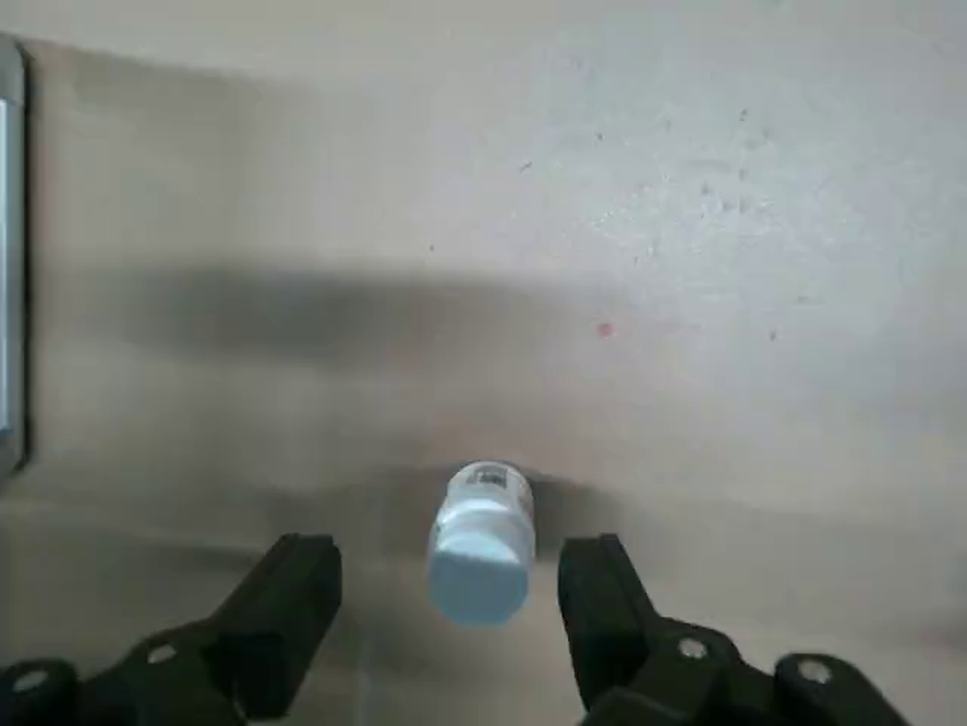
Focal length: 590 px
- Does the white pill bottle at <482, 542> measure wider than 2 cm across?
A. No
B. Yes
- B
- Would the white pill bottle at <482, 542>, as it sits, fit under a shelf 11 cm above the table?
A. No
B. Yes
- B
